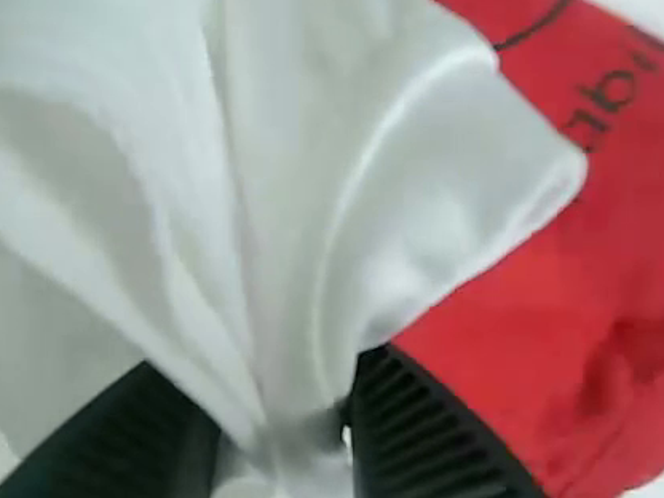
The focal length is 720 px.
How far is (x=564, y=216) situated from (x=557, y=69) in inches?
1.79

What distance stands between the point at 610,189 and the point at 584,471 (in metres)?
0.09

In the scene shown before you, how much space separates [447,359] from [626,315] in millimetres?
62

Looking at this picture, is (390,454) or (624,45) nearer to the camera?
(390,454)

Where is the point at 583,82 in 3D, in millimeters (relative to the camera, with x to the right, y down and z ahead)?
(77, -51, 223)

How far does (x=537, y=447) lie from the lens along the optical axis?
0.776ft

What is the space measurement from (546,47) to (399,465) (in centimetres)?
16.2

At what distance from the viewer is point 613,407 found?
0.23m

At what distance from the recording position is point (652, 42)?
0.734ft

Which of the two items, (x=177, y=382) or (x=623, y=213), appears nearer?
(x=177, y=382)

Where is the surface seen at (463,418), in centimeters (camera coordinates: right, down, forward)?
(1.9, 2.4, 10.4)

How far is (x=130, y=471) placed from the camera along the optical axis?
9.2 centimetres

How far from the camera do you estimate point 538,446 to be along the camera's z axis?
0.776ft

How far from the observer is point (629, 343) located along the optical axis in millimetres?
239

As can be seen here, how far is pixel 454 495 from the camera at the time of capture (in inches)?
3.50

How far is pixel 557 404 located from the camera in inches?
9.36
